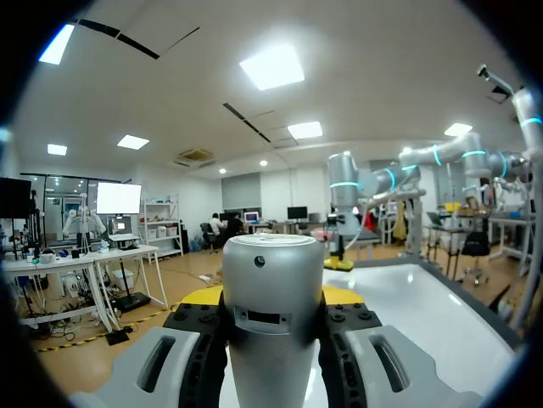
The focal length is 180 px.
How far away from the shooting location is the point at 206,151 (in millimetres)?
3923

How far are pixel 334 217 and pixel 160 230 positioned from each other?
15.140 feet

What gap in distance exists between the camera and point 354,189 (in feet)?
1.90

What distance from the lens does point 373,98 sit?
2.04m

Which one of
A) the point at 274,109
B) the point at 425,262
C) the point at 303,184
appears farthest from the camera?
the point at 303,184

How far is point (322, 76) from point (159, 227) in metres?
4.68

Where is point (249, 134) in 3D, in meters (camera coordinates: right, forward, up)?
(-0.518, 3.353, 1.511)

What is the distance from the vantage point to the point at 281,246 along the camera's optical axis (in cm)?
7.4

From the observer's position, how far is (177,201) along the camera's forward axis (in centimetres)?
456.6

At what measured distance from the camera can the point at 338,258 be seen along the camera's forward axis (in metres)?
0.61

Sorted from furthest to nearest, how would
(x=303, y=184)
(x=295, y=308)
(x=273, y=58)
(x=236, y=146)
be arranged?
1. (x=303, y=184)
2. (x=236, y=146)
3. (x=273, y=58)
4. (x=295, y=308)

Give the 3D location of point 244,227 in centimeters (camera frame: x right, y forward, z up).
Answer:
(-88.9, 509.9, -49.0)

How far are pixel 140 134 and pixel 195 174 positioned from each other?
2.83 metres

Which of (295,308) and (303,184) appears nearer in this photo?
(295,308)

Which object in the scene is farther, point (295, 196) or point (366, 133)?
point (295, 196)

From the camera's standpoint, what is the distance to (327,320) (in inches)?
2.68

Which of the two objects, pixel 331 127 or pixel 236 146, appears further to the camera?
pixel 236 146

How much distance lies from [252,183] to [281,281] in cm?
564.9

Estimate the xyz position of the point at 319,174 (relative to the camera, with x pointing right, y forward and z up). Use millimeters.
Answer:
(1254, 5000, 1023)

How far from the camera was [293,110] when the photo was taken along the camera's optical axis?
100.40 inches

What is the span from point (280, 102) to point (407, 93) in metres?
1.99

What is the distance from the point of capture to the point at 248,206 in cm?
562.1

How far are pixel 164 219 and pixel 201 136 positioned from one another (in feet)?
8.12
